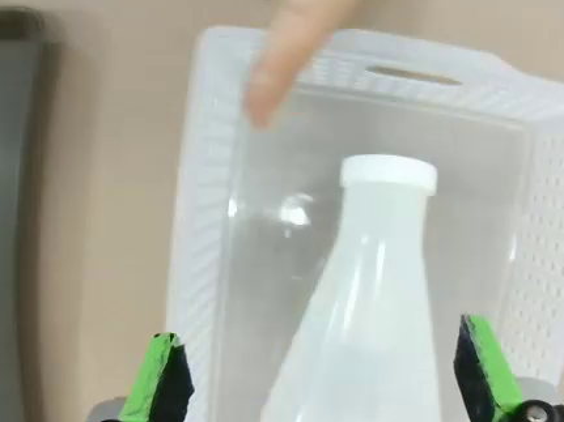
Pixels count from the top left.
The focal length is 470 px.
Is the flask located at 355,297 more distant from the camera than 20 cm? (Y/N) Y
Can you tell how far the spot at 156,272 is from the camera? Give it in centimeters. 30.5 cm
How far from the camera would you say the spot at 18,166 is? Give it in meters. 0.288 m
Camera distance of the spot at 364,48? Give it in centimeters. 21.3 cm
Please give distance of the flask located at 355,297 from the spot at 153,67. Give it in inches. 7.6 in
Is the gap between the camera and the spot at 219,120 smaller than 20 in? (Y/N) Y
